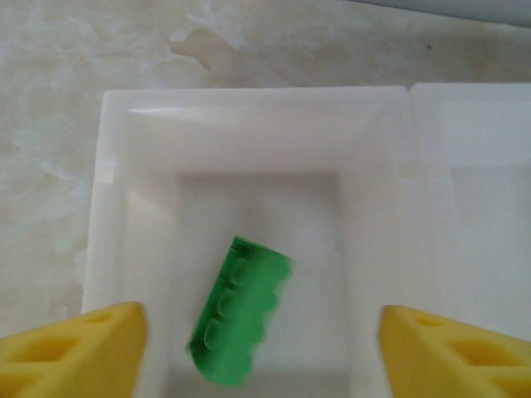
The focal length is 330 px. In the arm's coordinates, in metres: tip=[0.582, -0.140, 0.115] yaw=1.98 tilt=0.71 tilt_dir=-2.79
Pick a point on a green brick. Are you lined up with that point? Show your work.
Green brick: pixel (241, 311)
Where the gripper would land if lowered vertically: (255, 307)
Offset right in the picture ~ -0.007 m
Offset up in the picture ~ -0.001 m
Picture right, in the arm's axes = (cos(yaw), sin(yaw)) = (cos(1.98), sin(1.98)) = (-0.398, 0.917)
Picture up, in the arm's axes = (-sin(yaw), cos(yaw)) = (-0.917, -0.398)
Move = offset right * picture right + offset up * picture up = -0.007 * (-0.398, 0.917) + (-0.001) * (-0.917, -0.398) = (0.004, -0.006) m
Target = tip + move = (0.582, -0.140) + (0.004, -0.006) = (0.586, -0.146) m
Length of the move = sqrt(0.004**2 + (-0.006)**2) = 0.007 m
Lined up (within 0.02 m)? 0.007 < 0.02, so yes
